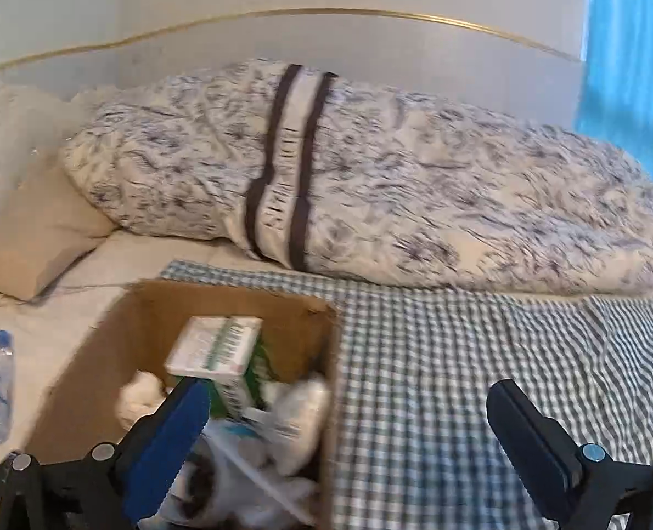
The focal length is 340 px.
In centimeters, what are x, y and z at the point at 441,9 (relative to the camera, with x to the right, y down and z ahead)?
(40.0, -95.4, 92.9)

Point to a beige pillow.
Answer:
(31, 238)

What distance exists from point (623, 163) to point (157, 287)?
1.145m

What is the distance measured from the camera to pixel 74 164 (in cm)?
64.2

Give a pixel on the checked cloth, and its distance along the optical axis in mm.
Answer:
[471, 380], 399 mm

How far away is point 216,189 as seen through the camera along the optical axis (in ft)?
1.917

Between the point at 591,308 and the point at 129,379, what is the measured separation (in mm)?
721

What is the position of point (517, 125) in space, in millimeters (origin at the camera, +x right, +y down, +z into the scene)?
(500, -383, 741)

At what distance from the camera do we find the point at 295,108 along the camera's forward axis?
0.755 metres

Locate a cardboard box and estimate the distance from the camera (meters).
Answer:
(85, 380), 0.232 meters

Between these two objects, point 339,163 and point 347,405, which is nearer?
point 347,405

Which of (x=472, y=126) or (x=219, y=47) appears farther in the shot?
(x=219, y=47)

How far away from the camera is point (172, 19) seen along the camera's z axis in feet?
3.430

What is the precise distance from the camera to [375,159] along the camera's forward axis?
758 millimetres

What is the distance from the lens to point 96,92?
3.430ft

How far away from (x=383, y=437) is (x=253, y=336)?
0.589 feet

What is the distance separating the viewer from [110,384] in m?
0.265

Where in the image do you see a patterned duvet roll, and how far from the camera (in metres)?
(388,199), 0.669 metres

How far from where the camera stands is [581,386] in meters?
0.361

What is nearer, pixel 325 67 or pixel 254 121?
pixel 254 121

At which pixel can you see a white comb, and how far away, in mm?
(262, 485), 209 mm

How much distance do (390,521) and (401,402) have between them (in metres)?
0.152
